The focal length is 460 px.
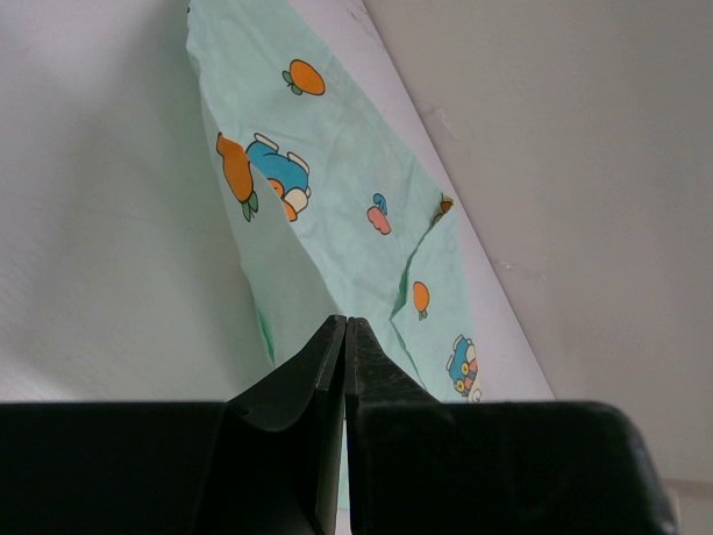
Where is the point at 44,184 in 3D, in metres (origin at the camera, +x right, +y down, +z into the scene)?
(-0.152, -0.041, 0.223)

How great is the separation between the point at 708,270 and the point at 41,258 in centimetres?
63.2

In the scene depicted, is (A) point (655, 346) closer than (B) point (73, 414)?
No

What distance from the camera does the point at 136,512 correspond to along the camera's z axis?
1.15 inches

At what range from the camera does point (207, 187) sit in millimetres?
296

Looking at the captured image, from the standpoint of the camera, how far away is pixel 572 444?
31 mm

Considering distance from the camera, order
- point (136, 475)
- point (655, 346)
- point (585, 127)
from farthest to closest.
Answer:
point (655, 346) → point (585, 127) → point (136, 475)

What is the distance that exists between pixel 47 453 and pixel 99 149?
0.256 meters

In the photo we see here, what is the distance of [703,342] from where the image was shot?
0.585m

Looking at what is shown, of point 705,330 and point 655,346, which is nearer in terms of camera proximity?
point 705,330

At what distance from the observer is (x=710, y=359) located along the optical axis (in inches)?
23.61

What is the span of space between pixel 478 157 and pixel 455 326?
0.201m

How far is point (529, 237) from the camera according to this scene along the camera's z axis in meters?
0.585

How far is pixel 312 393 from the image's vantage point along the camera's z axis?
0.083 m

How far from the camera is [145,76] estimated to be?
27.4 centimetres

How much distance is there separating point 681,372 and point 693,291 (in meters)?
0.163

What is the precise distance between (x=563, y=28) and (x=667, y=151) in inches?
6.40

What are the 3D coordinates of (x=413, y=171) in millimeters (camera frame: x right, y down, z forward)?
(63, -107, 507)

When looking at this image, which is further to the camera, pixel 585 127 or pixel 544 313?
pixel 544 313

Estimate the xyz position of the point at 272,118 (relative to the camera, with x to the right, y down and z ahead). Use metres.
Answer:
(-0.064, -0.115, 0.351)

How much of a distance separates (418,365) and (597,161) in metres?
0.292

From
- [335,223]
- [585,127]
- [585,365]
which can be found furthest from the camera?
[585,365]

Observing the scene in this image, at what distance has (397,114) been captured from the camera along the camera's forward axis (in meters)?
0.497
